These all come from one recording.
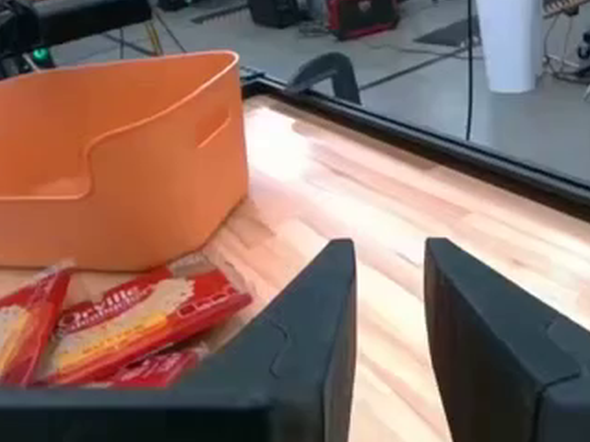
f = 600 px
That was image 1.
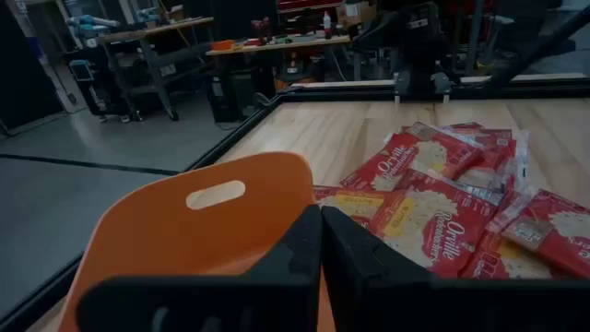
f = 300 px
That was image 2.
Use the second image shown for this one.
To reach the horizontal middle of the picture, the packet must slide left.
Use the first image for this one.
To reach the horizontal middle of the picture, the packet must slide right.
